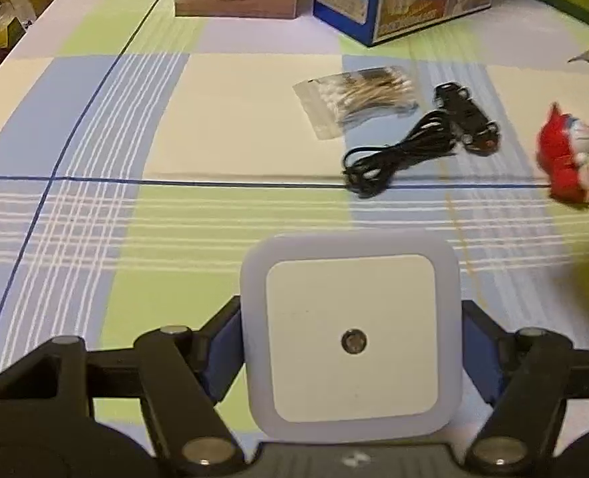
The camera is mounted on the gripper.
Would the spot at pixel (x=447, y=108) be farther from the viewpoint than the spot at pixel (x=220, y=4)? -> no
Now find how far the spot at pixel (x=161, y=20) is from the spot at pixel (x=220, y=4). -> around 68 mm
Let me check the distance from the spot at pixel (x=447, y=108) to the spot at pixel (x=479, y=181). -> around 66 mm
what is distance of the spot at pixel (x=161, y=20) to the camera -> around 492 mm
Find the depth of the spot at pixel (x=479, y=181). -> around 347 mm
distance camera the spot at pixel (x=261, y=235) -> around 312 mm
